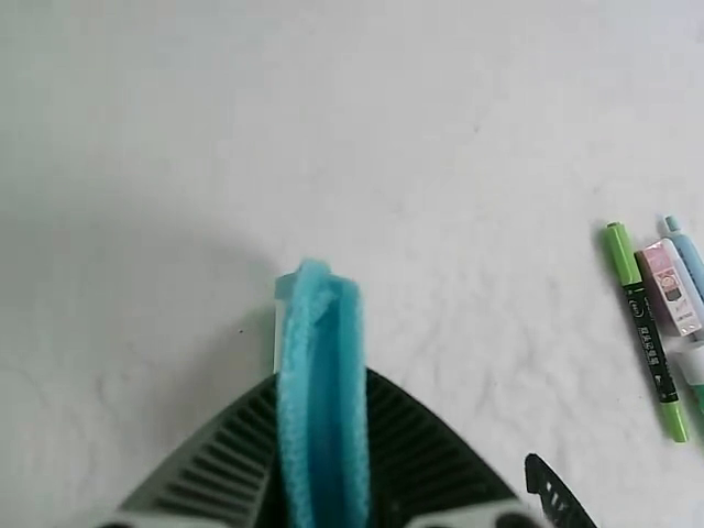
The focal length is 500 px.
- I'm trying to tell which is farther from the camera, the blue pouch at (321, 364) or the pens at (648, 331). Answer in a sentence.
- Of the blue pouch at (321, 364) and the pens at (648, 331), the one farther from the camera is the pens.
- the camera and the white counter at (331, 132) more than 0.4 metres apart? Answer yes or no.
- No
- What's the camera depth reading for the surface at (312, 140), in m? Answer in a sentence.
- The estimated depth of the surface at (312, 140) from the camera is 0.304 metres.
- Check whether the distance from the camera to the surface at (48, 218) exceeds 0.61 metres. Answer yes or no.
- No
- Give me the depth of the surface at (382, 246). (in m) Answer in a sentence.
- The depth of the surface at (382, 246) is 0.300 metres.
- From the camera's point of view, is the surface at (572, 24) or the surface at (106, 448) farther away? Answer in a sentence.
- Between the surface at (572, 24) and the surface at (106, 448), the one that lies farther from the camera is the surface at (572, 24).
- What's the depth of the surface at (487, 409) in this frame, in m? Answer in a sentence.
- Seen from the camera, the surface at (487, 409) lies at a depth of 0.292 metres.
